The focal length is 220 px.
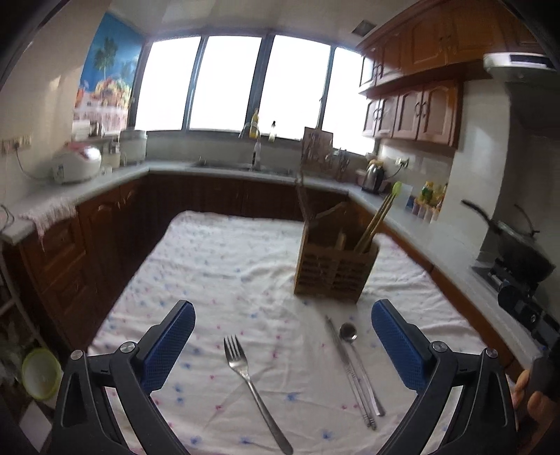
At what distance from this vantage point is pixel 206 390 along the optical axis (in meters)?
0.22

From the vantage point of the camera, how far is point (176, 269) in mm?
435

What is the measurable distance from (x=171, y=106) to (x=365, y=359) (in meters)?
2.43

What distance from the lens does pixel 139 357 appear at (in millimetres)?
56

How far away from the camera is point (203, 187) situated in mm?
1347

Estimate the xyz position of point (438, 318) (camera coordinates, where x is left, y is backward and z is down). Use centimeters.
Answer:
(-37.4, -39.7, 19.1)

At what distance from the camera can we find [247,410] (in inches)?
8.02

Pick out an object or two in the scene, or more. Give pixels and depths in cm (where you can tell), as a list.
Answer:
- rice cooker [77, 163]
- green bowl [40, 373]
- steel spoon [361, 364]: 29.2 cm
- wooden slatted utensil holder [334, 270]: 40.9 cm
- steel fork [250, 380]: 24.6 cm
- white dotted tablecloth [224, 266]: 48.1 cm

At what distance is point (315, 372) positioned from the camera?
10.79 inches

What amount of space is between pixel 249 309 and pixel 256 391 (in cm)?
16.4

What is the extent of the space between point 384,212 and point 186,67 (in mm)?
2327

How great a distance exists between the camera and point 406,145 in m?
1.39

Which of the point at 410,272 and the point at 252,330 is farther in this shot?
the point at 410,272

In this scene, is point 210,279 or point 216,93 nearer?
point 210,279

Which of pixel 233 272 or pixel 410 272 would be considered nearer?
pixel 233 272

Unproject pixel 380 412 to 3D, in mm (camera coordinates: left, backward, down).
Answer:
(-137, -206, 244)

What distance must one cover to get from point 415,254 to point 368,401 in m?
0.66

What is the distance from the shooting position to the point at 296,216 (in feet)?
4.95
